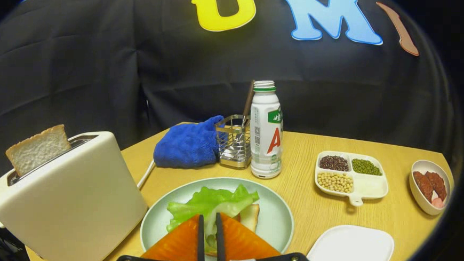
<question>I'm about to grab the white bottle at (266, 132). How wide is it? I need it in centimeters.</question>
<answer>5.9 centimeters</answer>
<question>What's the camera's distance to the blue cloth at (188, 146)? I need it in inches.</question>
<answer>16.7 inches</answer>
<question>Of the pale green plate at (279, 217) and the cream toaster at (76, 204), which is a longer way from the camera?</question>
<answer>the pale green plate</answer>
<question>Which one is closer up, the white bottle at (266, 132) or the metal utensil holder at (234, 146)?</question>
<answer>the white bottle</answer>
